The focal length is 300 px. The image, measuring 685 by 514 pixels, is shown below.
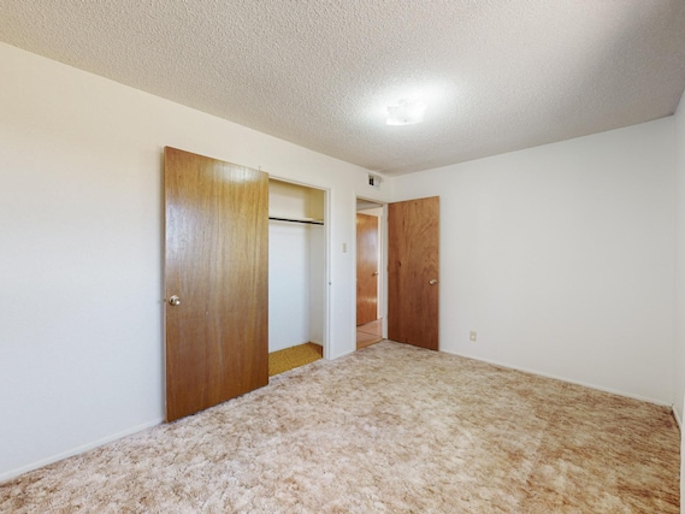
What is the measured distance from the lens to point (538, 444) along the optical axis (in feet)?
6.36

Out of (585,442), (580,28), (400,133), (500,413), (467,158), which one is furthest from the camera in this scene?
(467,158)

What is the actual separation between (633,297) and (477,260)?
136 cm

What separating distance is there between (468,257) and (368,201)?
5.18 feet

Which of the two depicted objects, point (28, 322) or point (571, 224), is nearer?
point (28, 322)

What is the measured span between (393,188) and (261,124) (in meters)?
2.29

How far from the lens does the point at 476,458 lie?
1811 mm

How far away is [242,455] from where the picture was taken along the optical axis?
1841 mm

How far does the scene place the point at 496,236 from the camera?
3.37 metres

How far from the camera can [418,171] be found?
405 cm

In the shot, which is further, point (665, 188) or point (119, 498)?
point (665, 188)

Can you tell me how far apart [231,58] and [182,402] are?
2.35 meters

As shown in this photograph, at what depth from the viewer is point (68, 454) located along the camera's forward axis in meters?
1.83

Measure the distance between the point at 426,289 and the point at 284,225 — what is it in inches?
79.4

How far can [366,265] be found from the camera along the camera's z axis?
5475 mm

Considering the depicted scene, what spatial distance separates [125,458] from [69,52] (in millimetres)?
2403

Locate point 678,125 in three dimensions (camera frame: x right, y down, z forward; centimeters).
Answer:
(256, -100, 227)

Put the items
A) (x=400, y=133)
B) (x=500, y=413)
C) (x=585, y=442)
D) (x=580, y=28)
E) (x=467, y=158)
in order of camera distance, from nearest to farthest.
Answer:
(x=580, y=28), (x=585, y=442), (x=500, y=413), (x=400, y=133), (x=467, y=158)

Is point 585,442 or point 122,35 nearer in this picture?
point 122,35

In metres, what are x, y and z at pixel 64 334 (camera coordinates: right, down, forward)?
(-1.69, 0.47, 1.82)

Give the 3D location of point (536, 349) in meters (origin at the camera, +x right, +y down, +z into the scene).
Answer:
(2.01, 0.96, 3.09)

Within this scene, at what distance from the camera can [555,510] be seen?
1439 mm

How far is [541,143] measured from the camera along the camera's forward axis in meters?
3.01
